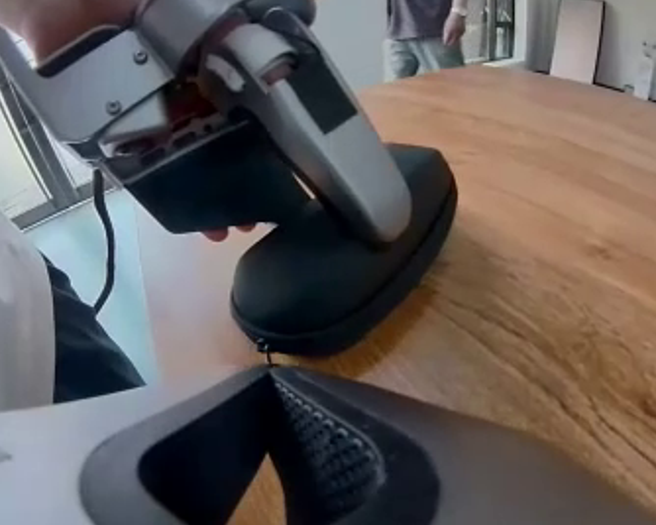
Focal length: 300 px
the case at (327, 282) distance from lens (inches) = 5.2
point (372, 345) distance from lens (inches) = 6.2
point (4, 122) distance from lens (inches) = 48.7
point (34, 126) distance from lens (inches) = 54.9
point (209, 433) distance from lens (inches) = 2.3
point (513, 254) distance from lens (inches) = 7.5
